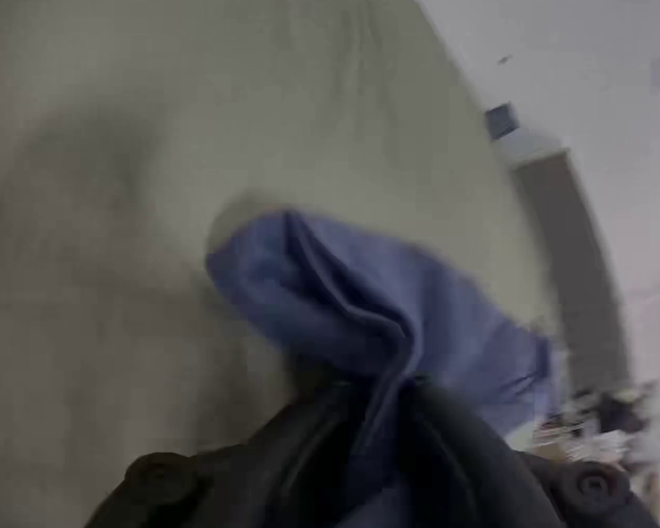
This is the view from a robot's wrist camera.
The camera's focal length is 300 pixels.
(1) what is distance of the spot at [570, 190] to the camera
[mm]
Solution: ~964 mm.
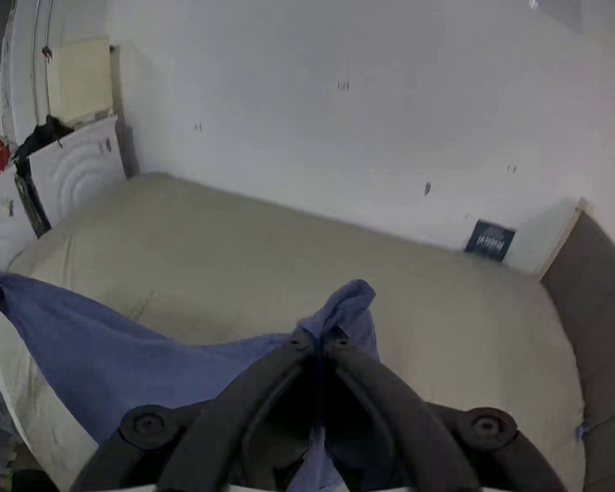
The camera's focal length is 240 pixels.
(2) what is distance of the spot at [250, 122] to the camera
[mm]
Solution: ~817 mm.
